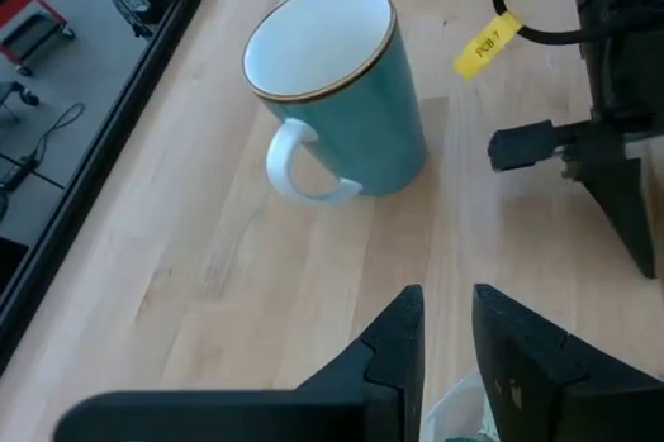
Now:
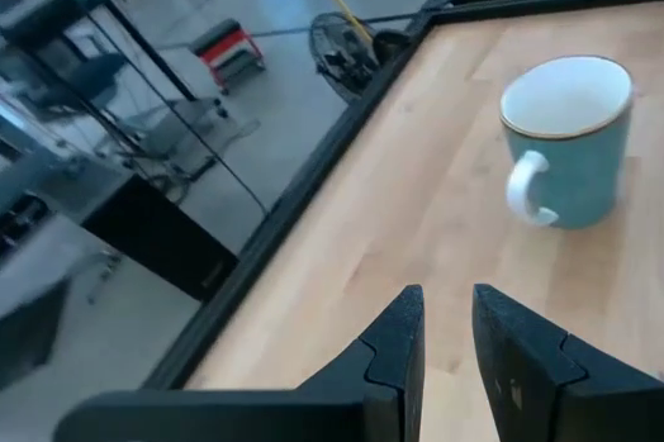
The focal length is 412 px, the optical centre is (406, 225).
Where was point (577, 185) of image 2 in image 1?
[362, 148]
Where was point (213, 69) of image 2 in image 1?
[1, 43]
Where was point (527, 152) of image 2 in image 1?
[286, 121]
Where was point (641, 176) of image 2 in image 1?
[451, 119]
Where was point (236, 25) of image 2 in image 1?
out of view
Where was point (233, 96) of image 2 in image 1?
[40, 77]
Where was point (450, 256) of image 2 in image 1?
[254, 254]
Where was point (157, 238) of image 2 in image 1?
out of view
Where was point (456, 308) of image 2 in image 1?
[265, 318]
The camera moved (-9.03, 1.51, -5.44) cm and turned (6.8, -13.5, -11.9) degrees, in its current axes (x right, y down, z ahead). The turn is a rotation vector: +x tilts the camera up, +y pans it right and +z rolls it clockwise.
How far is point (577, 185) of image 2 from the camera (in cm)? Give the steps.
Match in image 1: (362, 148)
Lens distortion: small
Without the rotation = (362, 148) rotated by (-6.8, 13.5, 11.9) degrees = (471, 200)
Disparity in x = 471 - 577 = -106 px
Pixels from centre = 471 - 406 = 65 px
Depth = (focal length * move right - pixels from centre * move ahead) / disparity = (412 * (-9.03) - 65 * (-5.44)) / (-106) = (-3720.36 - (-353.6)) / (-106) = -3366.76 / (-106) = 31.8 cm
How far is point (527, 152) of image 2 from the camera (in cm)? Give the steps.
Match in image 1: (286, 121)
Lens distortion: small
Without the rotation = (286, 121) rotated by (-6.8, 13.5, 11.9) degrees = (405, 163)
Disparity in x = 405 - 527 = -122 px
Pixels from centre = 405 - 406 = -1 px
Depth = (focal length * move right - pixels from centre * move ahead) / disparity = (412 * (-9.03) - (-1) * (-5.44)) / (-122) = (-3720.36 - 5.44) / (-122) = -3725.8 / (-122) = 30.5 cm
